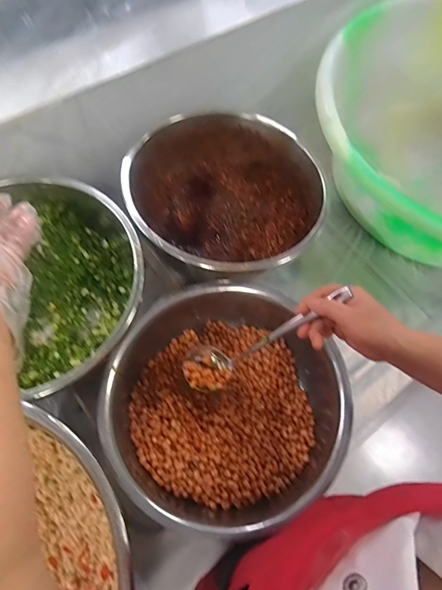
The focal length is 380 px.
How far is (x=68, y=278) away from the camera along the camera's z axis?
2.200ft

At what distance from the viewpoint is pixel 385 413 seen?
4.569 feet

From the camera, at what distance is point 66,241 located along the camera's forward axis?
26.24 inches

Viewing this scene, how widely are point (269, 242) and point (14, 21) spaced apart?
533mm

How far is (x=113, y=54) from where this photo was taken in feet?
2.05

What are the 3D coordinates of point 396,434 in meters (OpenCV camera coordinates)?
(0.635, 0.504, 1.377)

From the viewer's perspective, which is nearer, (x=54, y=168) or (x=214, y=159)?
(x=54, y=168)

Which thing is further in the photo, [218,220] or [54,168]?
[218,220]

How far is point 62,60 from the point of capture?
23.53 inches

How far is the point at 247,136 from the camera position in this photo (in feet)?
2.45

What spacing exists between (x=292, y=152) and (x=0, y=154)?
0.50 metres

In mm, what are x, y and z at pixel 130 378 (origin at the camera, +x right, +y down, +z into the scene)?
(-143, 132, 601)

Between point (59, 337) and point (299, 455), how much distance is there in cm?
43.1

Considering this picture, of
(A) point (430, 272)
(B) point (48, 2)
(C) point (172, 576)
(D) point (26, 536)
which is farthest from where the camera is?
(A) point (430, 272)

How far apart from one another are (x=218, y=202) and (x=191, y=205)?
0.178 ft

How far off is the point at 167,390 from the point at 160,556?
231 millimetres

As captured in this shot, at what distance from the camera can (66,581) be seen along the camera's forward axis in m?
0.43

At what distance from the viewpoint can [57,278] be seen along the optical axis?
2.189 ft

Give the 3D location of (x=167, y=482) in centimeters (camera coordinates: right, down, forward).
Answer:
(-7.6, 26.7, 54.3)

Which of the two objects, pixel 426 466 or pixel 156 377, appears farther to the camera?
pixel 426 466

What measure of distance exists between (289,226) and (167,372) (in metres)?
0.34

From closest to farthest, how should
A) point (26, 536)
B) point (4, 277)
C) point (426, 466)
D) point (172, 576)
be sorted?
point (26, 536) < point (4, 277) < point (172, 576) < point (426, 466)

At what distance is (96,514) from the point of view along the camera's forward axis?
457mm
